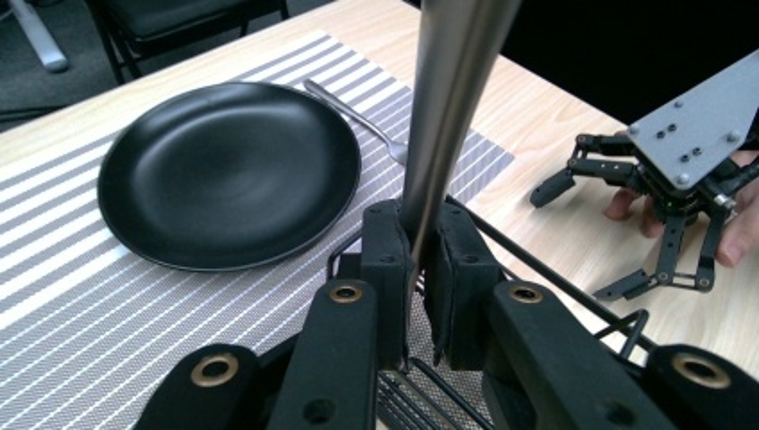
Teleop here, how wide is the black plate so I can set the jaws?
I'd estimate 0.206 m.
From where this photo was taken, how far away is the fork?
Approximately 0.401 m.
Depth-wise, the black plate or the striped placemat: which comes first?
The striped placemat sits closer.
